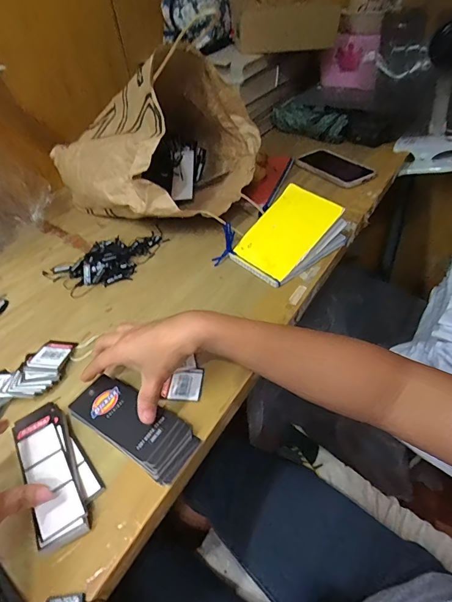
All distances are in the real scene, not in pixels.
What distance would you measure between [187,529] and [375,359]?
492 mm

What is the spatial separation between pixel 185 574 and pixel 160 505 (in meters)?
0.211

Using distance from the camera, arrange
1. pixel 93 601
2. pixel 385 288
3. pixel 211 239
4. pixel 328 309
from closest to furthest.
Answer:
pixel 93 601 < pixel 211 239 < pixel 328 309 < pixel 385 288

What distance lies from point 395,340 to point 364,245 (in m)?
0.301

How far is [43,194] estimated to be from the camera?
646mm

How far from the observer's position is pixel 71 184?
0.646 m

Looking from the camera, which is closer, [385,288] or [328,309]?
[328,309]

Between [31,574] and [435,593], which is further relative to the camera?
[435,593]

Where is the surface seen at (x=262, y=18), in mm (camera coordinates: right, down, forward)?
(93, -721, 941)

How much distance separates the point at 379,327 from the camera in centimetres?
108.8

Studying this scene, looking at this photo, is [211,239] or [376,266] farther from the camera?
[376,266]

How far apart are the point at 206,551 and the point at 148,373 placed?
338mm

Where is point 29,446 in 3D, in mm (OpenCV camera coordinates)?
(-185, 136, 347)

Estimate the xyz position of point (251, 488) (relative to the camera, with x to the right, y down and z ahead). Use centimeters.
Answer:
(3.5, 26.3, 51.6)

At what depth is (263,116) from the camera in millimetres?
903

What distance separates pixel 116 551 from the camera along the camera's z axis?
0.293m

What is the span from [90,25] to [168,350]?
78.2 cm

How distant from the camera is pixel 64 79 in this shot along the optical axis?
756 millimetres

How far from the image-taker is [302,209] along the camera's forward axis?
0.540 m

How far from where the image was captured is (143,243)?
60.5cm

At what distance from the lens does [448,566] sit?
507 mm

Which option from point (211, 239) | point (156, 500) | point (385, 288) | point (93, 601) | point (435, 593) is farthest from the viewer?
point (385, 288)

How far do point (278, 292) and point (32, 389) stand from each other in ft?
1.032
